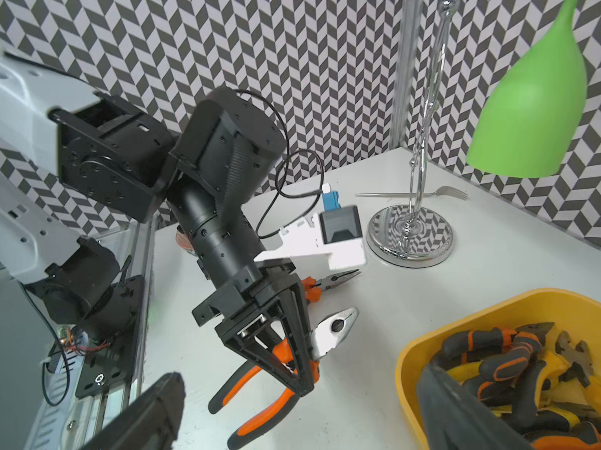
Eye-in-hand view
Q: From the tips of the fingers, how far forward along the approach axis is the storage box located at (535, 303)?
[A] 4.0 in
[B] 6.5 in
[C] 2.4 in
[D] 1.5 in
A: B
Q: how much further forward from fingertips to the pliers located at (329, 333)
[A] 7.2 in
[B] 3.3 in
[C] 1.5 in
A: B
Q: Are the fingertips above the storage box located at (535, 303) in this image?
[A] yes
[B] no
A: B
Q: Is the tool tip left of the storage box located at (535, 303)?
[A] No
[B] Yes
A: B
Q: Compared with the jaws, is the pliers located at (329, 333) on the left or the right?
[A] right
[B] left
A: A
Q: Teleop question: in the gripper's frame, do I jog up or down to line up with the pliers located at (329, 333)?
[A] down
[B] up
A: A
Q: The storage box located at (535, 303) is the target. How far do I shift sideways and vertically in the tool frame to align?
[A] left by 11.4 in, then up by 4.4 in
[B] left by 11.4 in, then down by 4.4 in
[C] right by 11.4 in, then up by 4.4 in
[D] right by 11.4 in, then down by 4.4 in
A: D
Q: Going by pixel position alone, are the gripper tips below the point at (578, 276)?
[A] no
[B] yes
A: B
